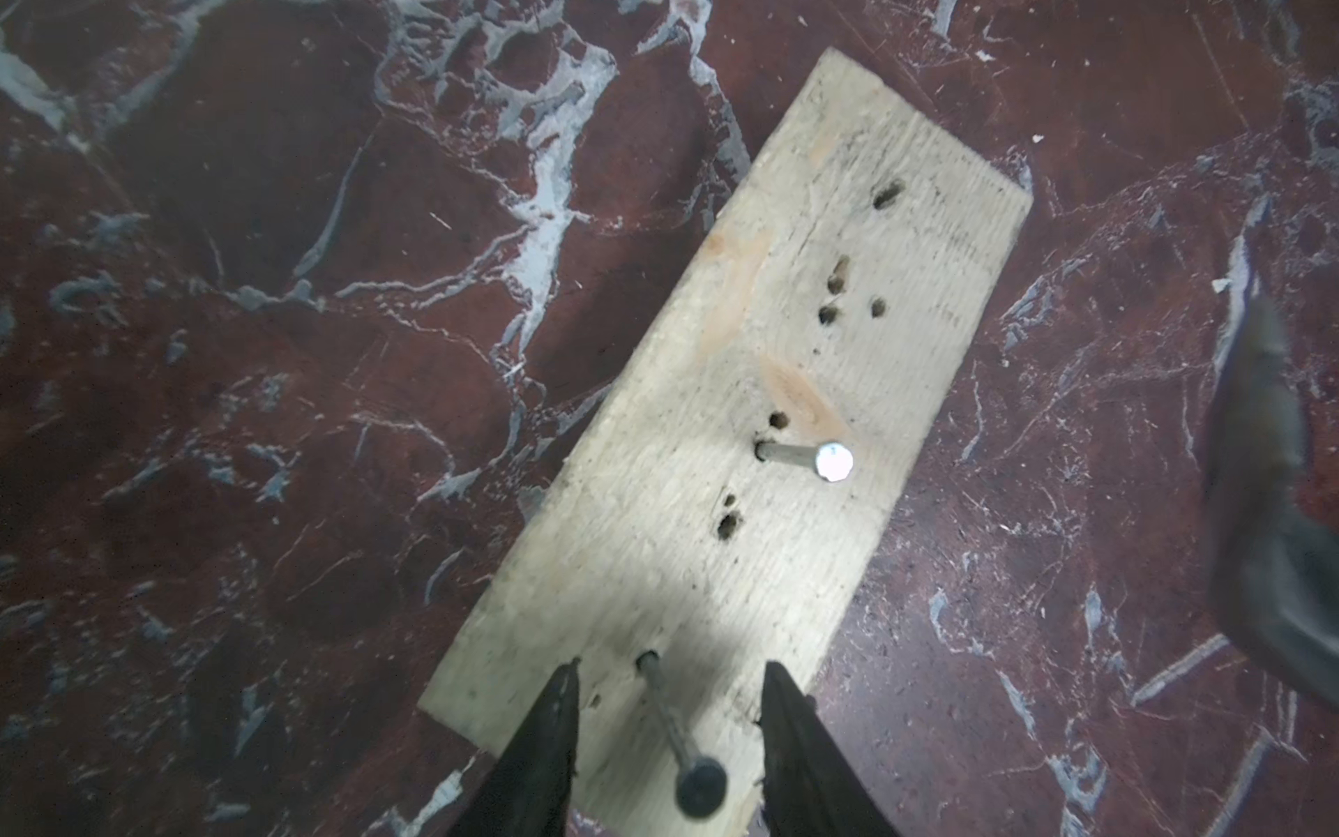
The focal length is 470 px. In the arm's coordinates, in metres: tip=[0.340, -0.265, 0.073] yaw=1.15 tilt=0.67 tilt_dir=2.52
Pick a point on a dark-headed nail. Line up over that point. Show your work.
Dark-headed nail: pixel (700, 787)
Where the gripper would land: (669, 682)
Offset right in the picture ~ 0.001 m
Offset up in the picture ~ -0.005 m
Picture right, in the arm's axes = (cos(yaw), sin(yaw)) = (cos(1.15), sin(1.15)) = (0.408, 0.913)
Picture up, in the arm's axes = (-sin(yaw), cos(yaw)) = (-0.913, 0.408)
Move = offset right * picture right + offset up * picture up = 0.001 * (0.408, 0.913) + (-0.005) * (-0.913, 0.408) = (0.005, -0.001) m
New position = tip + move = (0.340, -0.265) + (0.005, -0.001) = (0.345, -0.266) m
Length of the move = sqrt(0.005**2 + (-0.001)**2) = 0.005 m
Already lined up (within 0.02 m)? 0.005 < 0.02, so yes
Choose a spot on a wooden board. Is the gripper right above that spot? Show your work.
Wooden board: pixel (653, 506)
Where the gripper would land: (669, 682)
Offset right in the picture ~ -0.001 m
Offset up in the picture ~ 0.032 m
Picture right, in the arm's axes = (cos(yaw), sin(yaw)) = (cos(1.15), sin(1.15)) = (0.408, 0.913)
Picture up, in the arm's axes = (-sin(yaw), cos(yaw)) = (-0.913, 0.408)
Move = offset right * picture right + offset up * picture up = -0.001 * (0.408, 0.913) + 0.032 * (-0.913, 0.408) = (-0.030, 0.012) m
New position = tip + move = (0.340, -0.265) + (-0.030, 0.012) = (0.310, -0.253) m
Length of the move = sqrt((-0.030)**2 + 0.012**2) = 0.032 m
Lined up (within 0.02 m)? 0.032 >= 0.02, so no
